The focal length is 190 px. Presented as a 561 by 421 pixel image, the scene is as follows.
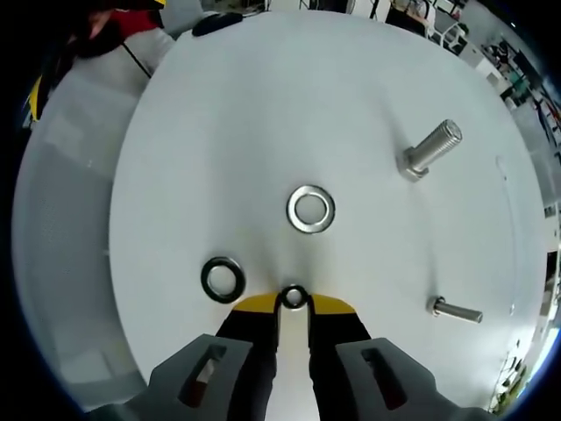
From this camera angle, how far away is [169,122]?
15.1 cm

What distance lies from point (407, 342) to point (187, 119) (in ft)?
0.96

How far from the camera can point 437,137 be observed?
0.283 feet

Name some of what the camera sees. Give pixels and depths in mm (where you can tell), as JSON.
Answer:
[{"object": "large bolt", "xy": [429, 148], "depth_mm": 100}, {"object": "small bolt", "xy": [455, 309]}]

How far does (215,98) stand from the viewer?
0.15m

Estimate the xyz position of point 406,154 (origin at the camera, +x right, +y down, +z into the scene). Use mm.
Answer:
(102, -51, 130)

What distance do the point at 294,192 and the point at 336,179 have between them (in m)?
0.03

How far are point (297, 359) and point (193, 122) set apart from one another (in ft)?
0.73

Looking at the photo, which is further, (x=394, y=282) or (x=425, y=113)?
(x=425, y=113)

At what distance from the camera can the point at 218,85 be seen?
0.523ft

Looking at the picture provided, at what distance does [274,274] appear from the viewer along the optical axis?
0.12 m

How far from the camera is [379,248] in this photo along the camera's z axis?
0.12 metres

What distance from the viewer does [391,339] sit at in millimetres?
108

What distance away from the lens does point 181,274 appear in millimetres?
121

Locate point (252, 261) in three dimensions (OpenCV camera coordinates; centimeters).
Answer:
(-2.3, 3.2, 12.3)

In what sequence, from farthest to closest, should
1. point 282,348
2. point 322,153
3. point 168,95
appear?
1. point 168,95
2. point 322,153
3. point 282,348

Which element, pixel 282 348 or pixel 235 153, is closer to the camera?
pixel 282 348

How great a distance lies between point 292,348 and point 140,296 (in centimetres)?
13.7
